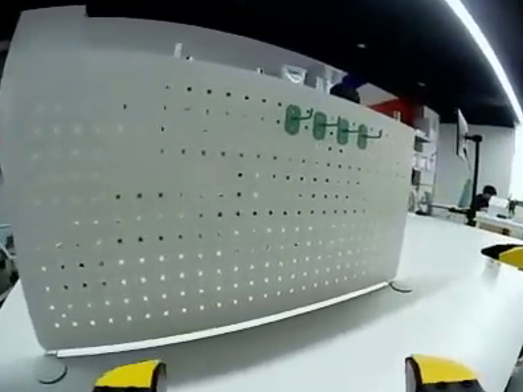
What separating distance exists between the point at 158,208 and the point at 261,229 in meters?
0.149

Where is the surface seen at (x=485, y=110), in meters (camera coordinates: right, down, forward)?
(4.183, -1.828, 3.919)

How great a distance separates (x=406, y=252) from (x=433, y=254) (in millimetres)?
111

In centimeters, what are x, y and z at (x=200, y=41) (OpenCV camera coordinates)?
(-68.2, -169.3, 267.8)

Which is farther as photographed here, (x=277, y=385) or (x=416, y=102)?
(x=416, y=102)

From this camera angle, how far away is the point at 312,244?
17.66 inches

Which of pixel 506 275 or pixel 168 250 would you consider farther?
pixel 506 275

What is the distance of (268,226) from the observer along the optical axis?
0.399m

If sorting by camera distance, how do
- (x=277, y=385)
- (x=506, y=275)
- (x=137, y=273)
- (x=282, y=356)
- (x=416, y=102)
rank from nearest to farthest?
(x=277, y=385) < (x=137, y=273) < (x=282, y=356) < (x=506, y=275) < (x=416, y=102)

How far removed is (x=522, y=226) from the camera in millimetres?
2246

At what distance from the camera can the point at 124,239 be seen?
0.301 meters

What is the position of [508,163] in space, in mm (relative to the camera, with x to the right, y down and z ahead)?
(4644, -823, 3757)

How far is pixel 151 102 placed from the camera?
11.72 inches

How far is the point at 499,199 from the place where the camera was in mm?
2890

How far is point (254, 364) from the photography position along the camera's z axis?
0.312m

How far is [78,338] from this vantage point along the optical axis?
272 mm

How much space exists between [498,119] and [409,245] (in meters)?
5.145

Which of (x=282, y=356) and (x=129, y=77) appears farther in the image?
(x=282, y=356)

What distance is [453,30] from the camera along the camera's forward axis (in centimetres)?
221.8

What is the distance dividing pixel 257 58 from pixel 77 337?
3.295 metres

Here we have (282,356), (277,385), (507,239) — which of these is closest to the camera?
(277,385)

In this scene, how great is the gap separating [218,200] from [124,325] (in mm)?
208

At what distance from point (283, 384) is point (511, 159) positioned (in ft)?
19.382
